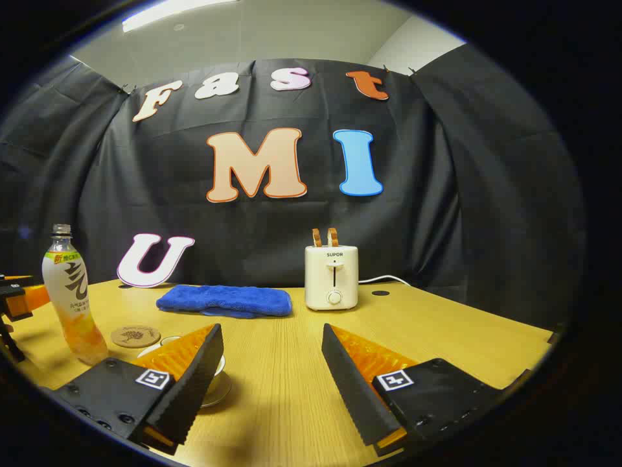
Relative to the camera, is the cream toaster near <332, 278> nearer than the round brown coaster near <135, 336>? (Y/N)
N
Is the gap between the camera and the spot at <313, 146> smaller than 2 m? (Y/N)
Y
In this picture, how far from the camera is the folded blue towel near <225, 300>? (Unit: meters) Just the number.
0.410
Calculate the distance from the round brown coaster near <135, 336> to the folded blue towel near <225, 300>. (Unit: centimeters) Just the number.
22.6
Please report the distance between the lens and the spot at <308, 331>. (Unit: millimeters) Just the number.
347
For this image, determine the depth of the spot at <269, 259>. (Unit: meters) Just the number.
0.739
